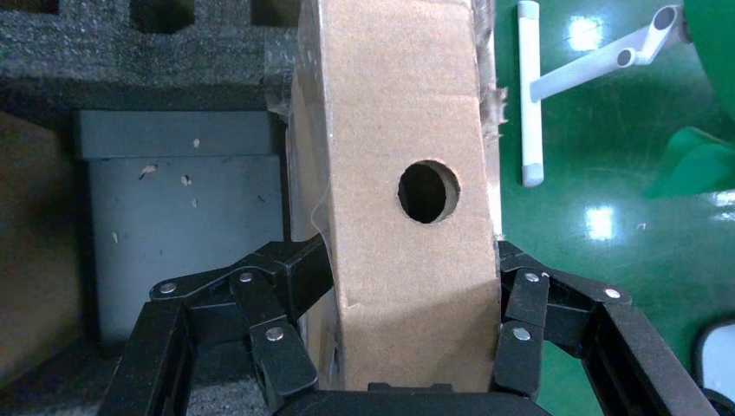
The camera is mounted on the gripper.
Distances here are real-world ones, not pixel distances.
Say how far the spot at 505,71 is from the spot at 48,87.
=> 114.3 cm
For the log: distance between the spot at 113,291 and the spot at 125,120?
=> 15.5 cm
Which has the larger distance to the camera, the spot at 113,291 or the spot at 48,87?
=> the spot at 113,291
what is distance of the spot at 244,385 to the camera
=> 27.9 cm
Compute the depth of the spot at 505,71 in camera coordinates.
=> 114.8 cm
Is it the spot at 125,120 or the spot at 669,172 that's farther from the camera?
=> the spot at 669,172
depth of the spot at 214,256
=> 36.4 cm
